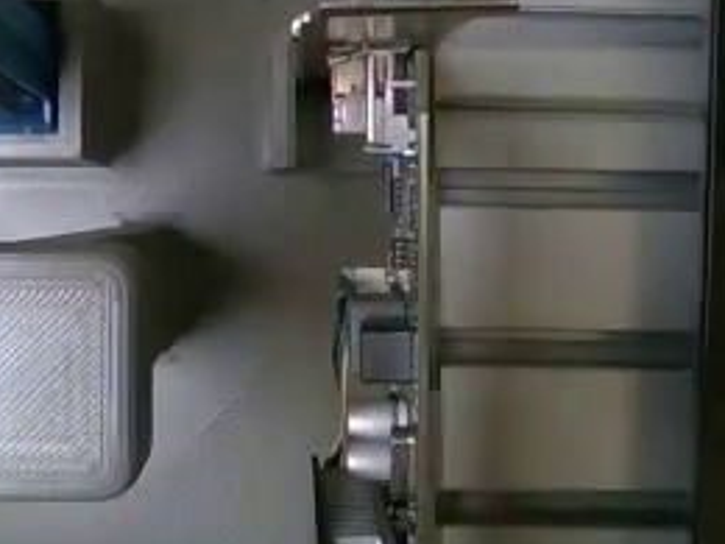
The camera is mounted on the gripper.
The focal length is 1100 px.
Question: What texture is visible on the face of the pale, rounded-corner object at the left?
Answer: It has fine diagonal lines across its face.

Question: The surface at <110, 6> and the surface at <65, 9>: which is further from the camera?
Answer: Looks like the surface at <110, 6>.

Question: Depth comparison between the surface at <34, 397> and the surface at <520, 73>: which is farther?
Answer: The surface at <520, 73>.

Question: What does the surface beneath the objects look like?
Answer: The surface is plain, smooth-looking and grey, with some dark shadows.

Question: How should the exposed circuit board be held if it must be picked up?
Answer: Gently, by its edges.

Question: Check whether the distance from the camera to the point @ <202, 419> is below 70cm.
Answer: yes

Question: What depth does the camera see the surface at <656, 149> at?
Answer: Depth: 27.9cm.

